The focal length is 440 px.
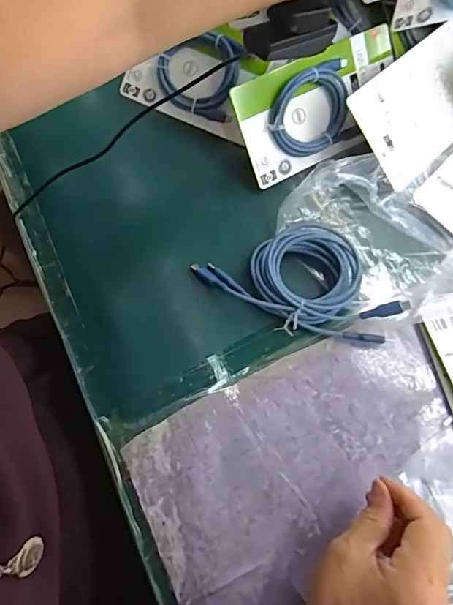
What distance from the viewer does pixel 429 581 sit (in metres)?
0.288

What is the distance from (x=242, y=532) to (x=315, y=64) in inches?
16.16

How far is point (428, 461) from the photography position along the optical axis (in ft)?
1.268

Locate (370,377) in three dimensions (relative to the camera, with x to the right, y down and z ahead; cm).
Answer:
(12.1, 6.3, 40.0)

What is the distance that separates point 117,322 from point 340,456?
21.9cm

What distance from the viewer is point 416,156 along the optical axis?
0.431 m

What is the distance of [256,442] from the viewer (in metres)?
0.375

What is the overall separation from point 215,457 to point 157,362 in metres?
0.091

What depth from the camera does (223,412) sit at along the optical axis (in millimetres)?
380

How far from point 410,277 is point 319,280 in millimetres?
82

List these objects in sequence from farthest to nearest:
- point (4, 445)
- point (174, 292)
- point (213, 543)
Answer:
point (174, 292), point (213, 543), point (4, 445)

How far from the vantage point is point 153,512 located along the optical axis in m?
0.357

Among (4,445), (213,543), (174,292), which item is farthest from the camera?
(174,292)

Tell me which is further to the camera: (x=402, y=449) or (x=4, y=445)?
(x=402, y=449)

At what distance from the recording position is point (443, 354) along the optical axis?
398mm

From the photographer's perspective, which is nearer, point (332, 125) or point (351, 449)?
point (351, 449)

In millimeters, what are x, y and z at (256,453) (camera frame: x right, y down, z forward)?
(22, 121, 373)

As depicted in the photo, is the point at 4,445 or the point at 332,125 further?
the point at 332,125

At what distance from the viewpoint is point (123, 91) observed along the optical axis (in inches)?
17.26

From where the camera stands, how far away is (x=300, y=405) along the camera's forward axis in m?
0.387

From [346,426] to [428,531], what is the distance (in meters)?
0.099

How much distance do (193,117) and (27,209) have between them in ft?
0.634

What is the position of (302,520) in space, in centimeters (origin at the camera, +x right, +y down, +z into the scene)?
(5.6, 16.6, 36.5)
